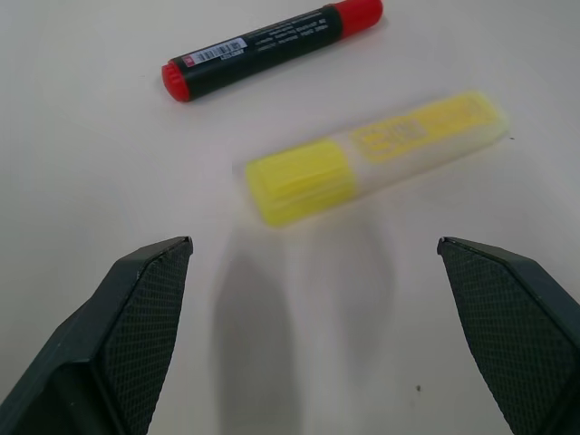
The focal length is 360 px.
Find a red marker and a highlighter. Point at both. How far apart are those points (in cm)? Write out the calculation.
Red marker: pixel (271, 45), depth ≈ 16.4 cm
Highlighter: pixel (371, 154), depth ≈ 13.7 cm
Difference across the image ≈ 6.8 cm
Depth difference = 16.4 - 13.7 = 2.7 cm
Total distance = √(difference across the image² + depth difference²) = √(6.8² + 2.7²) = 7.3 cm
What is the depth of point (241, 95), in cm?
15.5
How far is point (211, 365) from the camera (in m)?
0.104
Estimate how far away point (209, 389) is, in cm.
10.1
